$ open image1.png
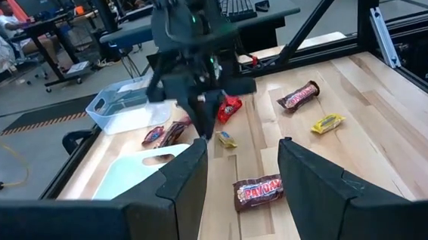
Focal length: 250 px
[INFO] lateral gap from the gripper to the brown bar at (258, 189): 4 cm right
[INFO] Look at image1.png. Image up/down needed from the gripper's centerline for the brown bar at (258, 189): down
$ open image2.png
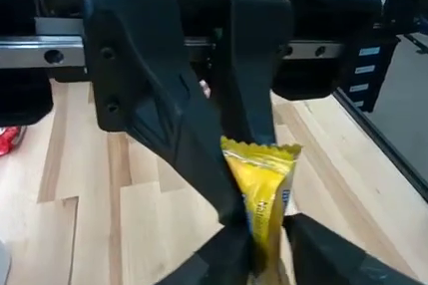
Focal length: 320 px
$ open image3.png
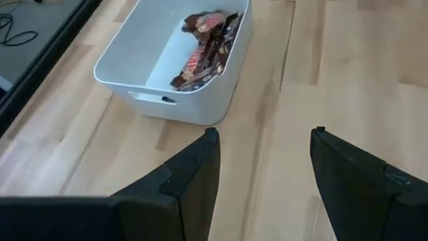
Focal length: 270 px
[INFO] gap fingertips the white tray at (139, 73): 29 cm
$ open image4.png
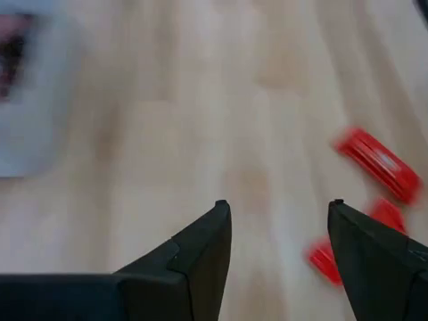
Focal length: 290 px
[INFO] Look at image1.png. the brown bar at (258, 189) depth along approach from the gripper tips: 18 cm
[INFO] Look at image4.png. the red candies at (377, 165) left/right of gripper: right
